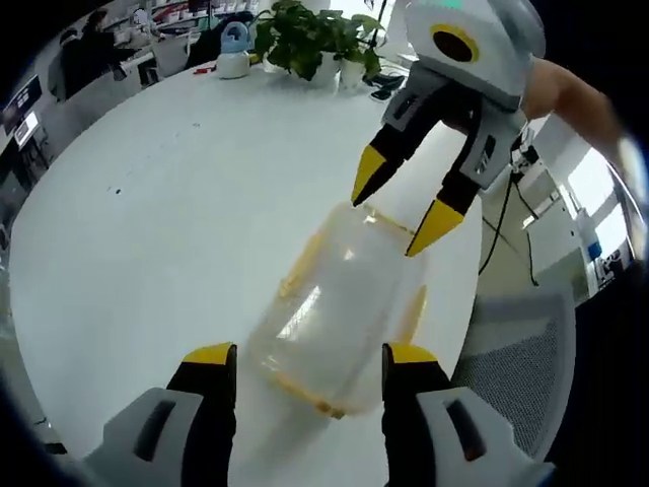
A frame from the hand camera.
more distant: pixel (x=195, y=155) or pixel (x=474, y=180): pixel (x=195, y=155)
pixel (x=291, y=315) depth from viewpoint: 8.5 in
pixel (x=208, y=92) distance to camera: 17.1 in
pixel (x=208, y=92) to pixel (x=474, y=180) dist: 25.9 in
